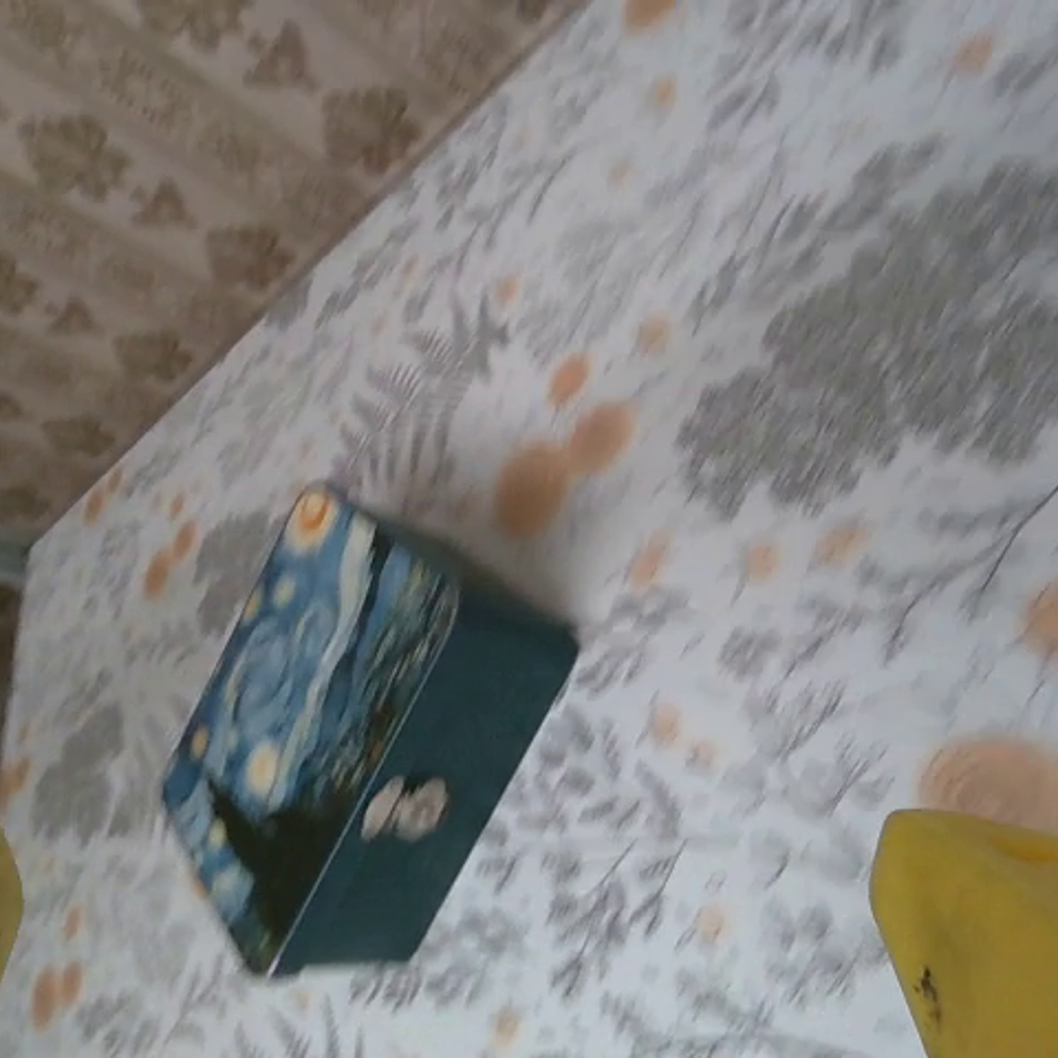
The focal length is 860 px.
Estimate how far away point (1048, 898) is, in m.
0.069
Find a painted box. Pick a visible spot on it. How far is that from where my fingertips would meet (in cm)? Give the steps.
Where the fingertips would meet: pixel (445, 856), depth ≈ 9.3 cm
Painted box: pixel (380, 693), depth ≈ 31.9 cm
Forward = object depth - fingertip depth = 31.9 - 9.3 = 22.6 cm
Right of the fingertips ≈ -2.1 cm
Down from the fingertips ≈ 2.5 cm
Straight-line distance = √(forward² + right² + down²) = √(22.6² + (-2.1)² + 2.5²) = 22.8 cm
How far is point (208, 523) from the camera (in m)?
0.619
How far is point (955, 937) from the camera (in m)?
0.080
